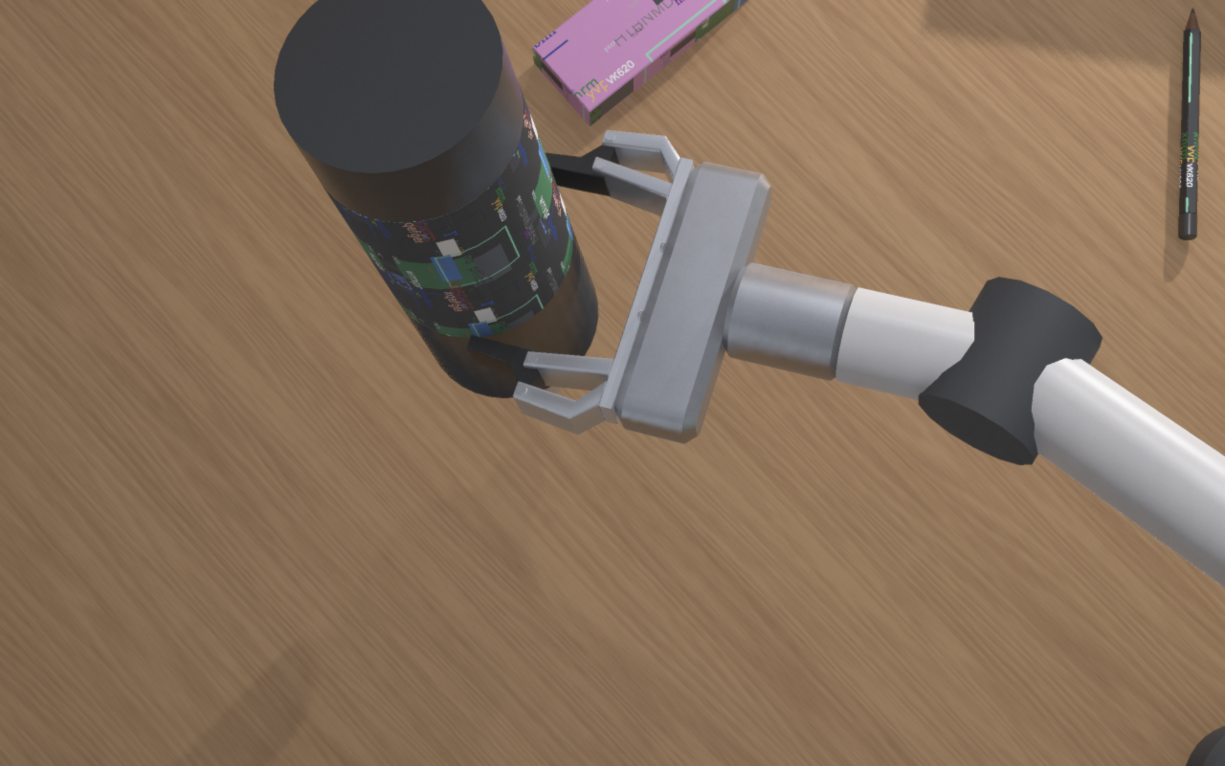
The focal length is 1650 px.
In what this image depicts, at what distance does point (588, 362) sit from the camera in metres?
0.715

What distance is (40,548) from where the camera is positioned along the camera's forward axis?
936mm

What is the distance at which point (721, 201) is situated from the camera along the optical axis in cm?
73.4

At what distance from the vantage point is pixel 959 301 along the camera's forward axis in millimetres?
962

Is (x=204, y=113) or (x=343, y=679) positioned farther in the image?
(x=204, y=113)

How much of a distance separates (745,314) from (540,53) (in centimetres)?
32.4

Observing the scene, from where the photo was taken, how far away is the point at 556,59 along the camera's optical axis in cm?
96.6

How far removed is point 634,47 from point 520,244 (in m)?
0.319

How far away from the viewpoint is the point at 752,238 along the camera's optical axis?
28.74 inches

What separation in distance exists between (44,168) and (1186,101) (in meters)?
0.680

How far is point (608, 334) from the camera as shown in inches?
37.76

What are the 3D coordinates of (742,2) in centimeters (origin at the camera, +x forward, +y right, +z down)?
(99.4, 7.8, -23.0)

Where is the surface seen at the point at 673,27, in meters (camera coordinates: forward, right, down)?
(0.969, 0.036, -0.209)

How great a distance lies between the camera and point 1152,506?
64.5cm

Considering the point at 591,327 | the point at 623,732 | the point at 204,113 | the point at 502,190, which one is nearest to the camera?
the point at 502,190

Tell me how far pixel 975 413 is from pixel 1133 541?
312 mm

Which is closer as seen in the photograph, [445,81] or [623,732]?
[445,81]
